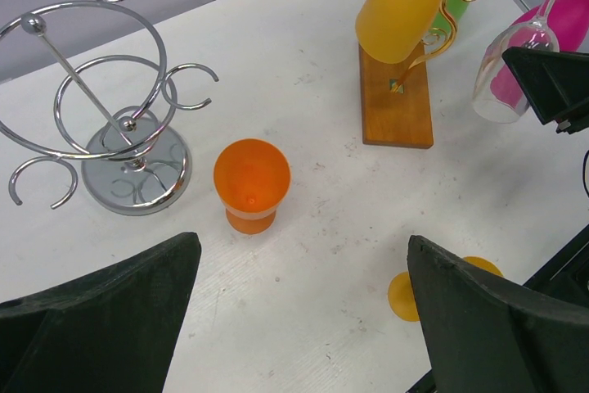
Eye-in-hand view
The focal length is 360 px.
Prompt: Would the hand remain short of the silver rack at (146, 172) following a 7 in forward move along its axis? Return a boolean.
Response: true

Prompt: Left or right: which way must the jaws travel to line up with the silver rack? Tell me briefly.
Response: My answer: left.

